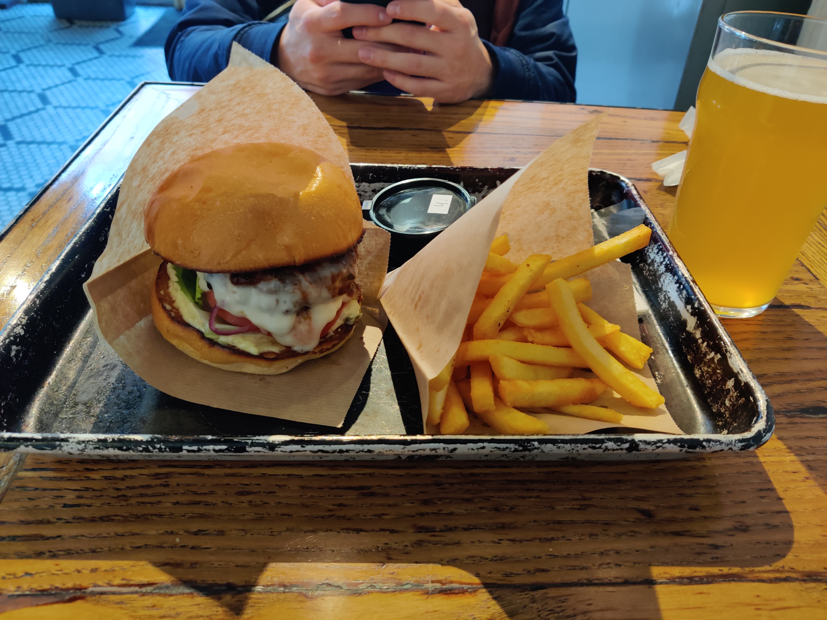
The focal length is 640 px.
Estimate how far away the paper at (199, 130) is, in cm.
31.7
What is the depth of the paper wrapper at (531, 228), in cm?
31.5
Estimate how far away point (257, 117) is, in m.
0.259
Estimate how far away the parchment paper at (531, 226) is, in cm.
31.5
